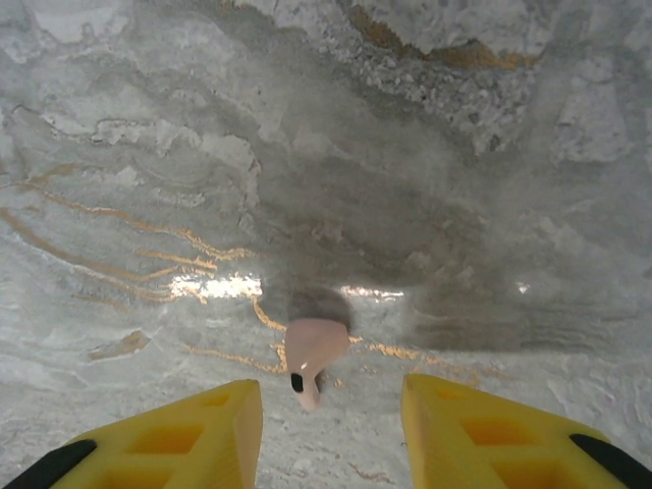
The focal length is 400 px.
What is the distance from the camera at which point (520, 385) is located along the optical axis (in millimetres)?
105

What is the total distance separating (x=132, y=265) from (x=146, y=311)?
15 mm

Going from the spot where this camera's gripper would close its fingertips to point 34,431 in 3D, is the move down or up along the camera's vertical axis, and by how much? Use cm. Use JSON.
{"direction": "down", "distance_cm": 3.3}

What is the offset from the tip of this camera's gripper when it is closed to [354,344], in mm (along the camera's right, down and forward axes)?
(6, -8, 14)

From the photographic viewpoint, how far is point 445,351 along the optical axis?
104 millimetres

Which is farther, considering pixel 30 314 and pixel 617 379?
pixel 30 314

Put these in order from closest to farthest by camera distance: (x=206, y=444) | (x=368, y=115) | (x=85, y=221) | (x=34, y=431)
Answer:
(x=206, y=444) < (x=368, y=115) < (x=85, y=221) < (x=34, y=431)

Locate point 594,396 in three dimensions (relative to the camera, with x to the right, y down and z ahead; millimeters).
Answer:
(70, 40, 103)

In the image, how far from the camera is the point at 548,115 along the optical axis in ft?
0.257

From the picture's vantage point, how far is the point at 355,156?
0.087 meters

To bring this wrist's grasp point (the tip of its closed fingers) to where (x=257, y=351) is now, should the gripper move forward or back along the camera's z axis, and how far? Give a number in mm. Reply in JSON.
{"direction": "forward", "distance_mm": 21}

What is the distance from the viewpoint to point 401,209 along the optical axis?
9.0cm

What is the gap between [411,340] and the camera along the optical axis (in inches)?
4.12

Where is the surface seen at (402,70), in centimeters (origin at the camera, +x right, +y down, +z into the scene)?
(1.5, -3.5, 7.9)

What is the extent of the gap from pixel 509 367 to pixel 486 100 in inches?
2.66

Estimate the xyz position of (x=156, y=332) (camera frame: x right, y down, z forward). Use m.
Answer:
(-0.050, 0.026, 0.117)

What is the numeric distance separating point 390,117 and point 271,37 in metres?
0.029

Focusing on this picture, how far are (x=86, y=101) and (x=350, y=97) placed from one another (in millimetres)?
62

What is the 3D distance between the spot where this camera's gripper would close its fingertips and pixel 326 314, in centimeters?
2.1

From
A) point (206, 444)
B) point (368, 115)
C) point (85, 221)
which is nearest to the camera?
point (206, 444)

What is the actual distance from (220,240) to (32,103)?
5.4 cm

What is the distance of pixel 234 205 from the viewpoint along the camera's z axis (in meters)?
0.096

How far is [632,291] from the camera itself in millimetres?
90

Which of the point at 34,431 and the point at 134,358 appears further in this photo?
the point at 34,431

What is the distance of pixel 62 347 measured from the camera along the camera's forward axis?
0.126 meters

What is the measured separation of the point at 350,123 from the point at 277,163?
1.9 cm
